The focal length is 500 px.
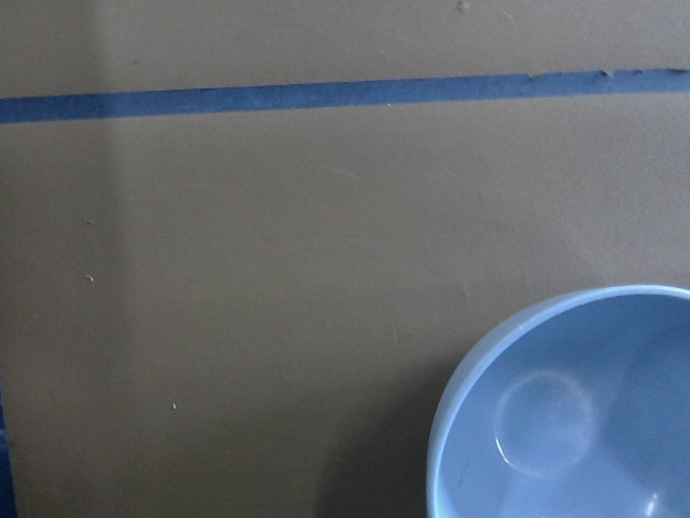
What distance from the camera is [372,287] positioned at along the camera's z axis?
213mm

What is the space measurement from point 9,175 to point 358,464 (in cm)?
18.9

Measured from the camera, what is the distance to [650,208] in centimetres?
21.5

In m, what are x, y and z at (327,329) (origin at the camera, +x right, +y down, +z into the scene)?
(-0.008, 0.029, 0.214)

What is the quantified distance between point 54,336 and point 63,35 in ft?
0.401

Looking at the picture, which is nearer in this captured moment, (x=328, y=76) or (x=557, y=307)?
(x=557, y=307)

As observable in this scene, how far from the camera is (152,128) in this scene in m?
0.204

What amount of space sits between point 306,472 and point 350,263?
93mm

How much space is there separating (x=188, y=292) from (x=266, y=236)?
40 mm

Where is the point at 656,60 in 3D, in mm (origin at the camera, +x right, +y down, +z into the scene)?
(131, -85, 210)

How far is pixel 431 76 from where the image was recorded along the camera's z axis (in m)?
0.207

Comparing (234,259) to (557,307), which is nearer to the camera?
(557,307)

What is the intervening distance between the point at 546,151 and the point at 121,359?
0.653 feet

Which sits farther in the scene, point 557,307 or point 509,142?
point 509,142

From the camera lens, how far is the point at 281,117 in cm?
20.5

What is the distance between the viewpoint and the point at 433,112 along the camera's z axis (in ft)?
0.682

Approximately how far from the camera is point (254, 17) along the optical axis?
20.2 centimetres

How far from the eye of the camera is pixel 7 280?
0.206 meters

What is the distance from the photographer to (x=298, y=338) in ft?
0.700

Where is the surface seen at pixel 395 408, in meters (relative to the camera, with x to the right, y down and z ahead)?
(0.022, 0.064, 0.218)

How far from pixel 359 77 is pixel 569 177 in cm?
9.8
